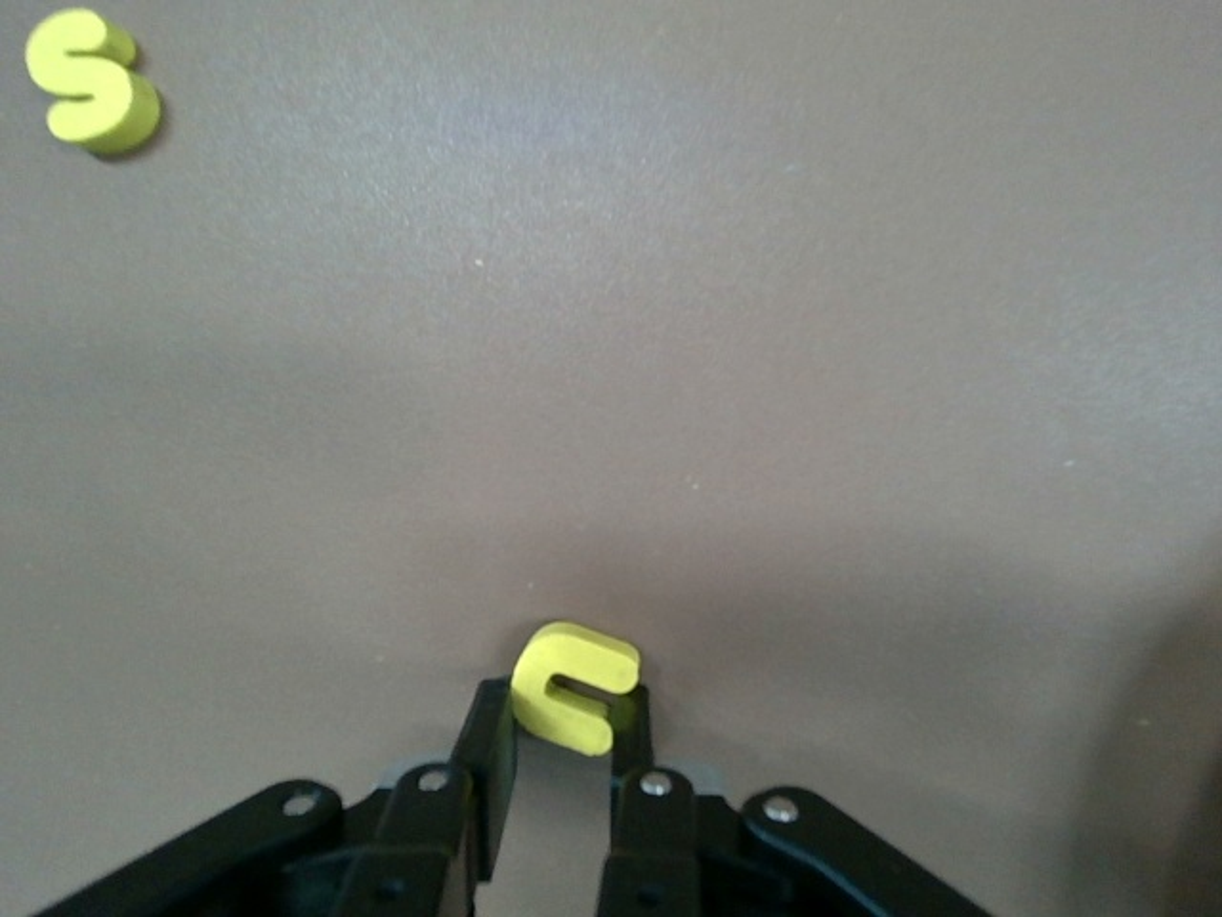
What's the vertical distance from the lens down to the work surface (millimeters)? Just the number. 154
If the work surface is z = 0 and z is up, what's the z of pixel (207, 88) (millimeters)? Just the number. 0
